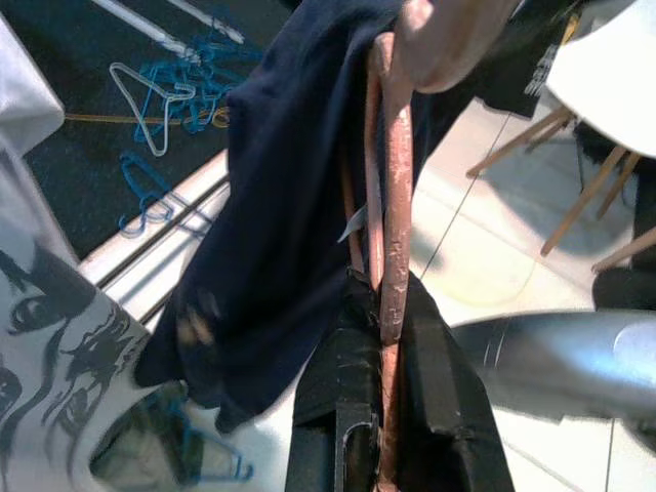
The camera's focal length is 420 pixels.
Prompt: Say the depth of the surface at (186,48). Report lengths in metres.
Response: Approximately 1.280 m.

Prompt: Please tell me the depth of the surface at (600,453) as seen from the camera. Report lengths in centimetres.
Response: Approximately 94.6 cm.

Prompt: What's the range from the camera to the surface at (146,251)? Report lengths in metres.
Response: Approximately 0.898 m.

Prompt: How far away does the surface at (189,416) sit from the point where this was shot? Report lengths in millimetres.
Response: Approximately 731 mm.

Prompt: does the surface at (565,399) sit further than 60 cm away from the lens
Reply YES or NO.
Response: NO.

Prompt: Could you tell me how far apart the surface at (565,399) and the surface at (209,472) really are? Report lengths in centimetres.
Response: Approximately 65.0 cm.

